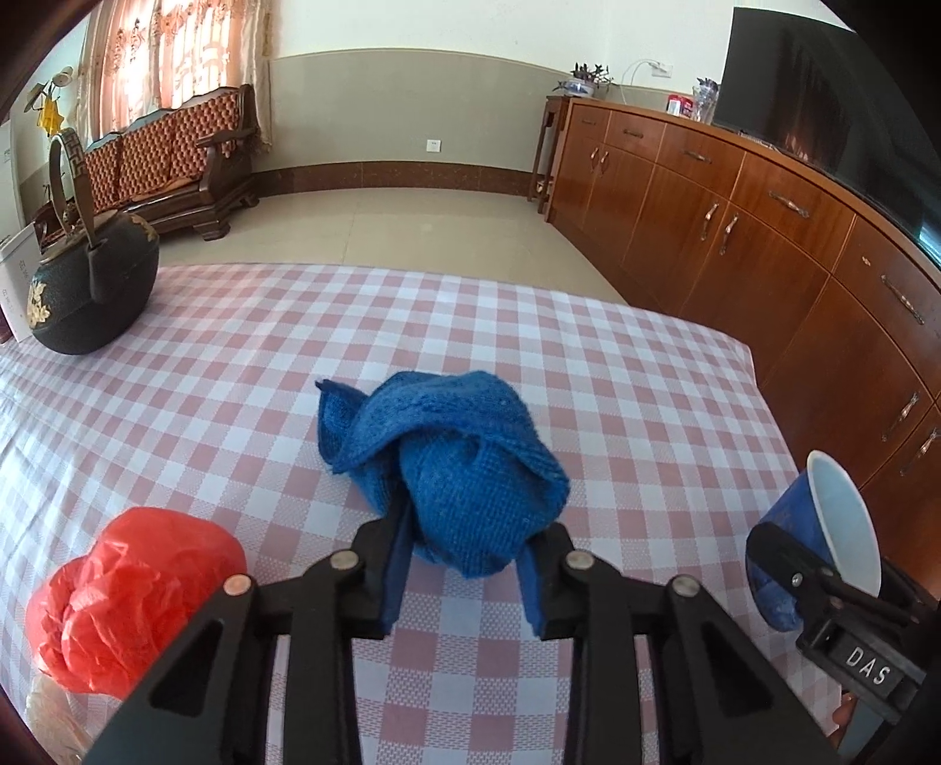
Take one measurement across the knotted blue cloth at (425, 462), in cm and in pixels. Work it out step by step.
Real size ≈ 5.9 cm
Edges: (379, 513), (502, 380)
Apparent size = √((502 − 379)² + (513 − 380)²) = 181 px
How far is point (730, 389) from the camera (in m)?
0.218
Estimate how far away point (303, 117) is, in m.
1.547
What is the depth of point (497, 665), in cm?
9.9
